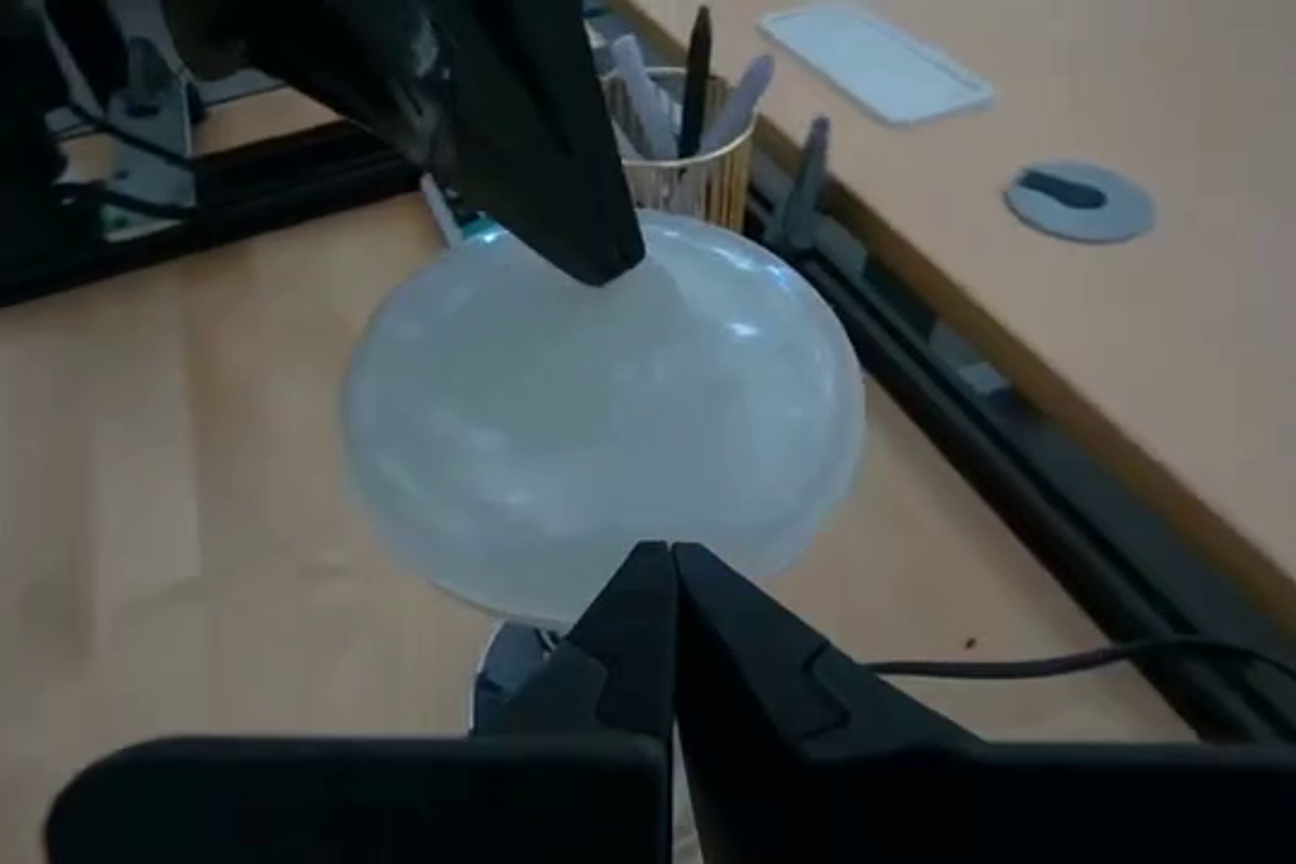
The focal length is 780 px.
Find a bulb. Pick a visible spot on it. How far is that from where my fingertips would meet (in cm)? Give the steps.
Where the fingertips would meet: at (667, 568), depth ~ 10.9 cm
Bulb: at (579, 418), depth ~ 14.1 cm
Forward = object depth - fingertip depth = 14.1 - 10.9 = 3.2 cm
Right of the fingertips ~ -1.3 cm
Down from the fingertips ~ -2.1 cm
Total distance = sqrt(forward**2 + right**2 + down**2) = sqrt(3.2**2 + (-1.3)**2 + (-2.1)**2) = 4.0 cm
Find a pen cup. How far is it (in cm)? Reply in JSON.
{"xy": [692, 188], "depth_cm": 31.8}
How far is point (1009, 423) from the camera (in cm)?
31.5
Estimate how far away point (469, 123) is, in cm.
12.3
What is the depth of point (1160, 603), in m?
0.260
